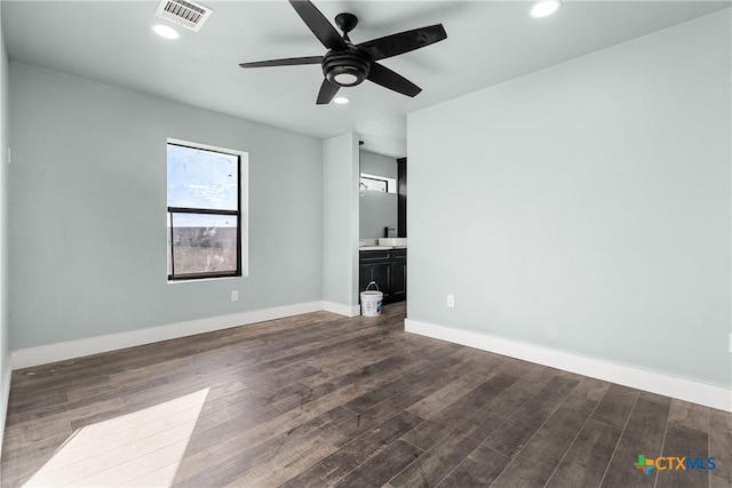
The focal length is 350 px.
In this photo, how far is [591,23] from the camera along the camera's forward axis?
89.5 inches

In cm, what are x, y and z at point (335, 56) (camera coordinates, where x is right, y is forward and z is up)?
(-18, 208, 113)

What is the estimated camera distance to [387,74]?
2320 mm

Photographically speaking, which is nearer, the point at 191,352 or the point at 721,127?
the point at 721,127

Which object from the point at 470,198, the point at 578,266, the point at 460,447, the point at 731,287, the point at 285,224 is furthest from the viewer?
the point at 285,224

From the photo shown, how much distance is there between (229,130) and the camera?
13.4 feet

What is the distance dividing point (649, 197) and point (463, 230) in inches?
57.6

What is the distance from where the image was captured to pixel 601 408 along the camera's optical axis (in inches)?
86.4

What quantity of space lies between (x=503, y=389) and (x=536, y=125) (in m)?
2.17

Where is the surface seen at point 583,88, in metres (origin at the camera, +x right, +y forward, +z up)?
(1.70, 2.70, 1.22)

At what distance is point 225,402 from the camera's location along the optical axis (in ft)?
7.42

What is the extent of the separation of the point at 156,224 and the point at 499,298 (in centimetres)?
349

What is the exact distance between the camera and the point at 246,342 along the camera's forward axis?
3.54 meters

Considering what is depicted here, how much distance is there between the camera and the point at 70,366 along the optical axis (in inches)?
113

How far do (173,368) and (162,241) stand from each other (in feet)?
4.57

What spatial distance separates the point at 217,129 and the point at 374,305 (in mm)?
2891

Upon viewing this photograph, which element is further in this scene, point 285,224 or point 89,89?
point 285,224

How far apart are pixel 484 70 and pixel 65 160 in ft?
12.2

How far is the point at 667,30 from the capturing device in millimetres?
2348

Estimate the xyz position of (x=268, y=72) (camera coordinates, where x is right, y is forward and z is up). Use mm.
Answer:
(-839, 2961, 1472)

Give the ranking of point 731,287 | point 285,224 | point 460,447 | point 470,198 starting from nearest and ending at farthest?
point 460,447, point 731,287, point 470,198, point 285,224

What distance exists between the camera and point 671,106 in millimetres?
2338

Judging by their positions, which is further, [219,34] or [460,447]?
[219,34]
